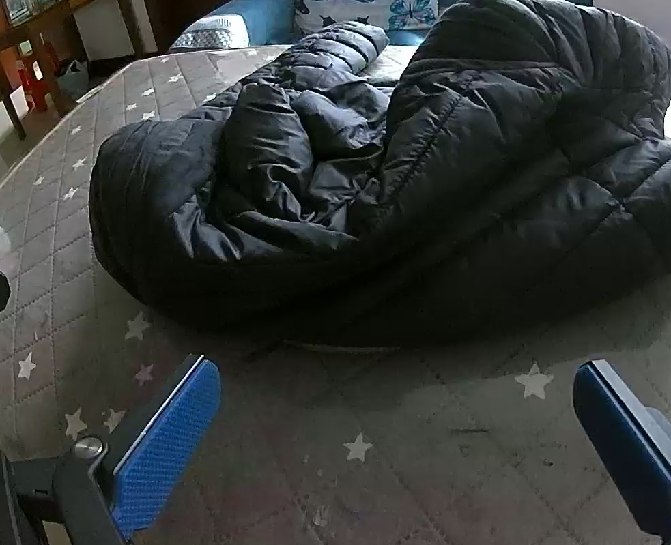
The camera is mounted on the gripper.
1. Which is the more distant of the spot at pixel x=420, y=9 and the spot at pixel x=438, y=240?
The spot at pixel x=420, y=9, I'd say.
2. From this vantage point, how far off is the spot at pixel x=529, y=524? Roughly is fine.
Estimated at 15 centimetres.
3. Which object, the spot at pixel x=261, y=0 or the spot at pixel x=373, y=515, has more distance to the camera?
It would be the spot at pixel x=261, y=0.
